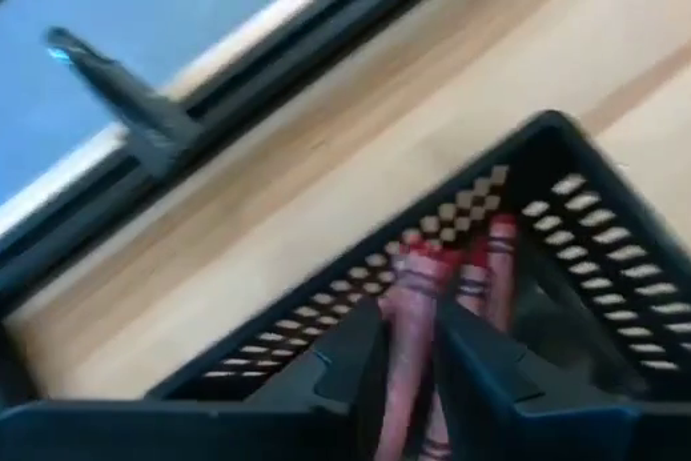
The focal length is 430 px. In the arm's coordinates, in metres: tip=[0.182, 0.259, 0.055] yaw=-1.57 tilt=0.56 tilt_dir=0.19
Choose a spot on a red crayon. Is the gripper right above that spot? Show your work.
Red crayon: pixel (409, 333)
Going straight down, the gripper lands at: (413, 321)
Offset right in the picture: about -0.001 m
Offset up in the picture: about -0.004 m
Picture right, in the arm's axes = (cos(yaw), sin(yaw)) = (cos(-1.57), sin(-1.57)) = (0.001, -1.000)
Picture up, in the arm's axes = (-sin(yaw), cos(yaw)) = (1.000, 0.001)
Move = offset right * picture right + offset up * picture up = -0.001 * (0.001, -1.000) + (-0.004) * (1.000, 0.001) = (-0.004, 0.001) m
Goal = tip + move = (0.182, 0.259) + (-0.004, 0.001) = (0.178, 0.260) m
Distance to move = sqrt((-0.004)^2 + 0.001^2) = 0.004 m
Lined up (within 0.02 m)? 0.004 < 0.02, so yes
